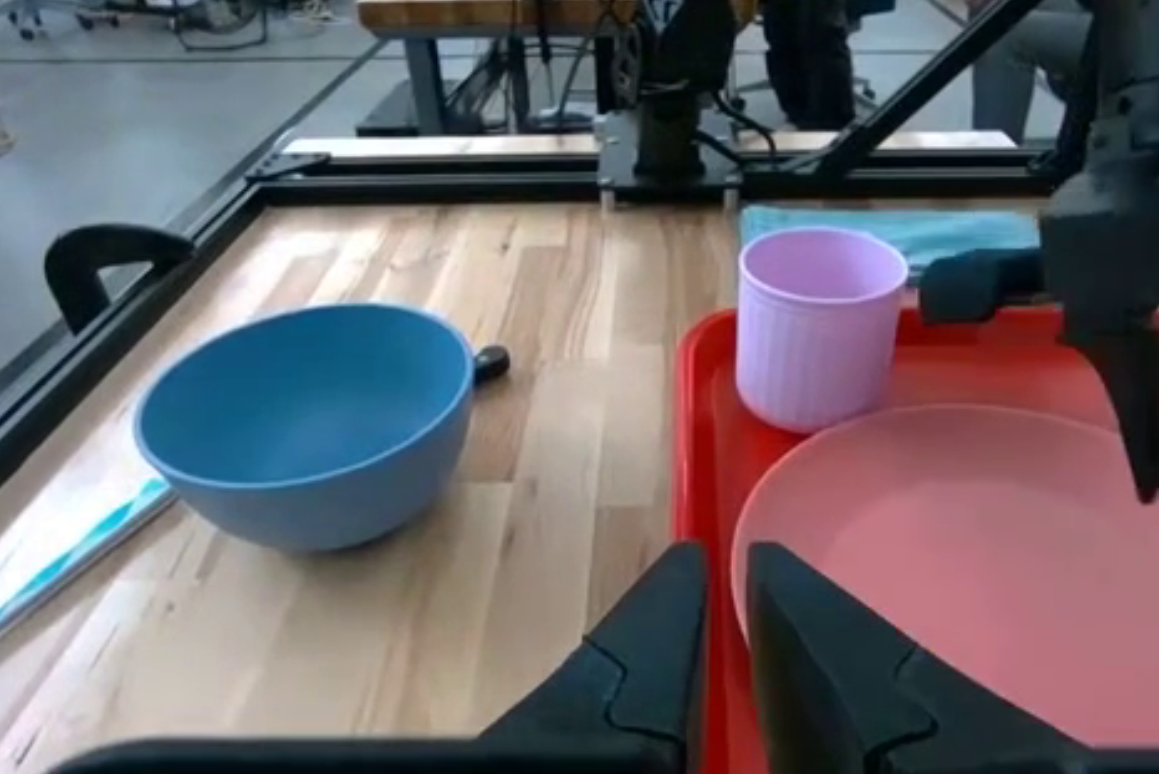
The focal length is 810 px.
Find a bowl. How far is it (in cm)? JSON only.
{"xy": [304, 416], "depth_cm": 43.6}
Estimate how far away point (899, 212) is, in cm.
68.2
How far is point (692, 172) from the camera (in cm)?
71.4
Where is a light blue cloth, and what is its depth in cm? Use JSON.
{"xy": [931, 235], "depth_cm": 62.9}
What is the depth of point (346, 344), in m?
0.440
